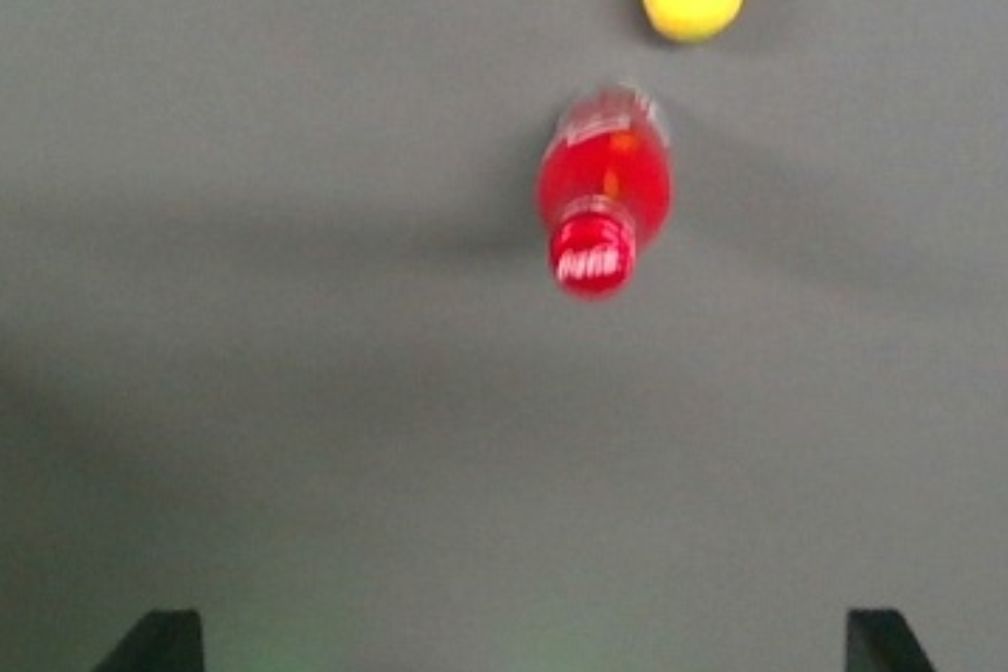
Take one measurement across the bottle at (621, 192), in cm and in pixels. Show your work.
Actual size ≈ 5.2 cm
Edge pixels: (537, 192), (670, 192)
Apparent size = 670 - 537 = 133 px
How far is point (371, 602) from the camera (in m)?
0.613
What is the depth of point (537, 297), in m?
0.549
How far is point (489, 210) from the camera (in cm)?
53.5
